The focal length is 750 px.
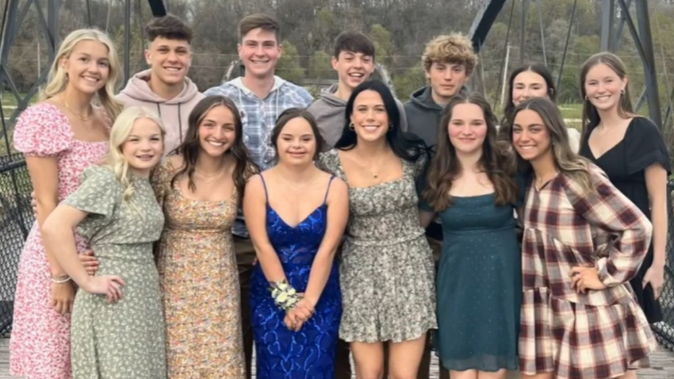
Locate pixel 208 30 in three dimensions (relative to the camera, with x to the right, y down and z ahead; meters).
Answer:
(-5.54, -6.88, 32.62)

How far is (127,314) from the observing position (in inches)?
102

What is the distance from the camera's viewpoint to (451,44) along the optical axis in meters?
3.22

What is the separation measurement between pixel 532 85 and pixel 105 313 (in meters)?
1.88

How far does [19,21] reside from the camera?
7305 mm

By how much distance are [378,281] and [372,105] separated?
65 centimetres

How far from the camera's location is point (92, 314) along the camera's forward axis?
2564 millimetres

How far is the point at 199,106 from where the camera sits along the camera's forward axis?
2.76 metres

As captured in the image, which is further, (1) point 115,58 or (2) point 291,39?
(2) point 291,39

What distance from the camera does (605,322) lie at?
8.76ft

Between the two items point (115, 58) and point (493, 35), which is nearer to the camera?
point (115, 58)

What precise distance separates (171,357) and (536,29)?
2972 cm

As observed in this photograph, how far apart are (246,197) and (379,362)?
803 mm

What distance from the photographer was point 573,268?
8.79ft

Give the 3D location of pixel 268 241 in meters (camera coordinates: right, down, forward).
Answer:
(-0.25, 0.19, 2.71)

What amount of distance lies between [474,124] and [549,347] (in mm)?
852

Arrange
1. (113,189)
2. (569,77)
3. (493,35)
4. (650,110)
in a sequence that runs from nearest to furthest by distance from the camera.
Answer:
(113,189)
(650,110)
(569,77)
(493,35)

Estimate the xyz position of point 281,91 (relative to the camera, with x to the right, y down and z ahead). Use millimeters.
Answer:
(-240, -422, 3258)

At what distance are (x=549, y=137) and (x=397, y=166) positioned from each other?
0.56 m

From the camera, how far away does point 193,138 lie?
2.75 meters

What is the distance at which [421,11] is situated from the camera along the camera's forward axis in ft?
109

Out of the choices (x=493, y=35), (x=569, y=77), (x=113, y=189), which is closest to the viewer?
(x=113, y=189)

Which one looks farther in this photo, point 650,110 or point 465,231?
point 650,110
